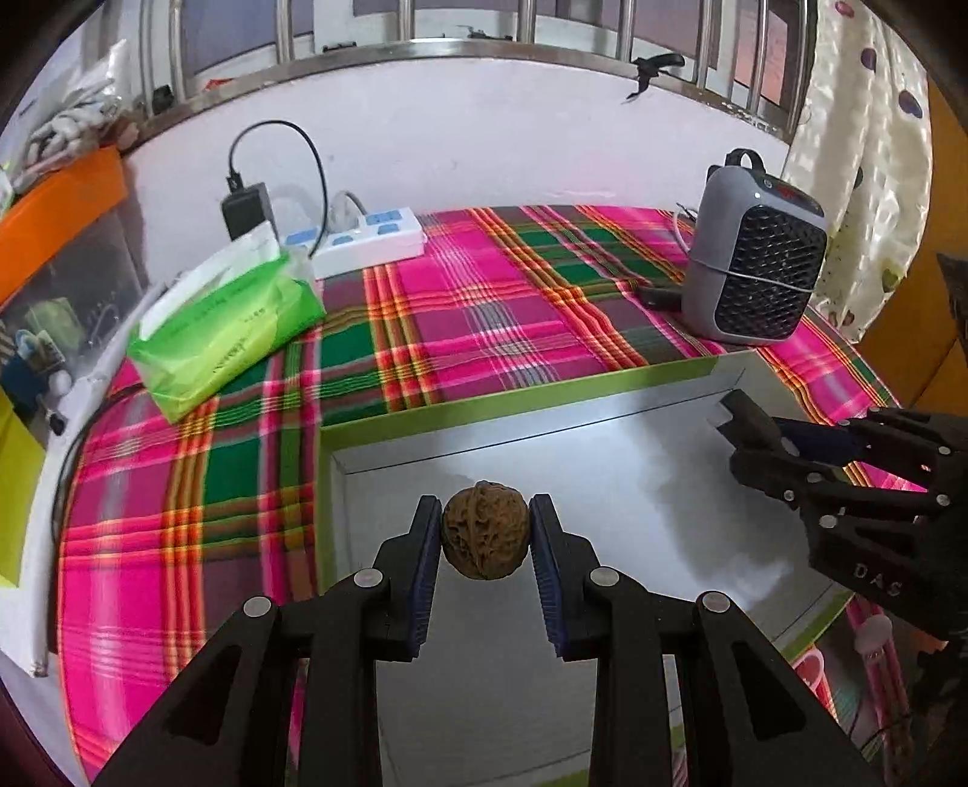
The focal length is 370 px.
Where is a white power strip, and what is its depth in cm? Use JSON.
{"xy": [369, 237], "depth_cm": 28.5}
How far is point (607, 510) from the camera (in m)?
0.155
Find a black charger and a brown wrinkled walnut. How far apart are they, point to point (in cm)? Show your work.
Black charger: pixel (244, 209), depth ≈ 23.0 cm
Brown wrinkled walnut: pixel (485, 528), depth ≈ 10.4 cm
Gap across the image ≈ 28.6 cm
Depth gap = 23.0 - 10.4 = 12.6 cm
Straight-line distance = √(gap across the image² + depth gap²) = √(28.6² + 12.6²) = 31.3 cm
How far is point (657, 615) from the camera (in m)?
0.068
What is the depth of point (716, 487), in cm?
16.1
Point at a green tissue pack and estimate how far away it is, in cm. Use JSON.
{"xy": [223, 327], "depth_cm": 19.3}
